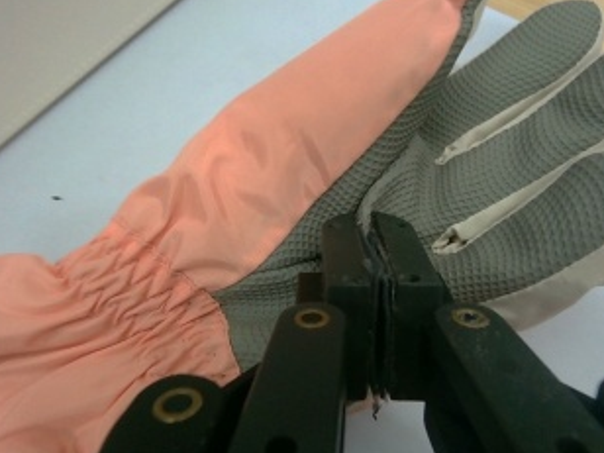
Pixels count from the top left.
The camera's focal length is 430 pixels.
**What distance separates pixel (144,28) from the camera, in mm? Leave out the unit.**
198

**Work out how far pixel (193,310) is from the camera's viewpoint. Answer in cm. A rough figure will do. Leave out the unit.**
13

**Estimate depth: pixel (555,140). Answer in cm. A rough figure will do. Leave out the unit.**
8

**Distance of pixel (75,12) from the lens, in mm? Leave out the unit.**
171

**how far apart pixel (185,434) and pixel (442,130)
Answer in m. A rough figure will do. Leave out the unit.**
0.10

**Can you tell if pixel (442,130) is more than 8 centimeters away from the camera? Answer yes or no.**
Yes.

